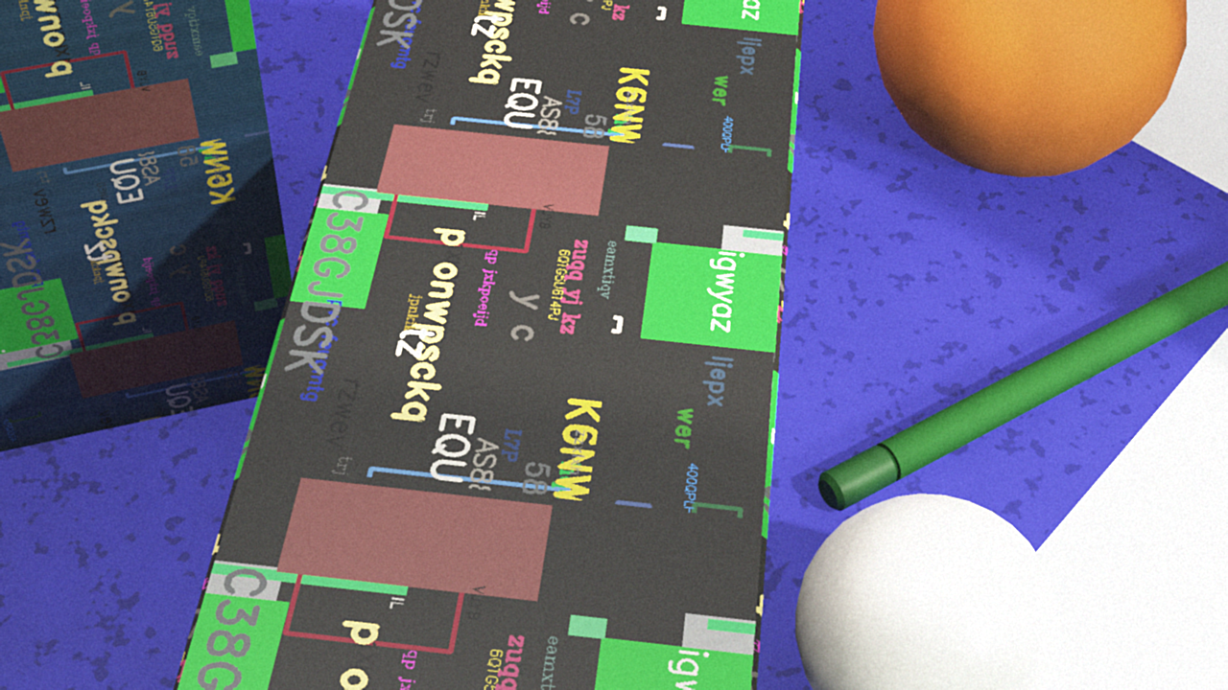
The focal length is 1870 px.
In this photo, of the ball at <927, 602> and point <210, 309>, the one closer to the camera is the ball at <927, 602>.
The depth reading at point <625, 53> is 310 mm.
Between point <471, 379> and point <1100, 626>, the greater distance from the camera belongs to point <1100, 626>.
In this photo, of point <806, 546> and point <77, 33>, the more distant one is point <806, 546>.
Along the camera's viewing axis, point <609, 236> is 284 mm out.
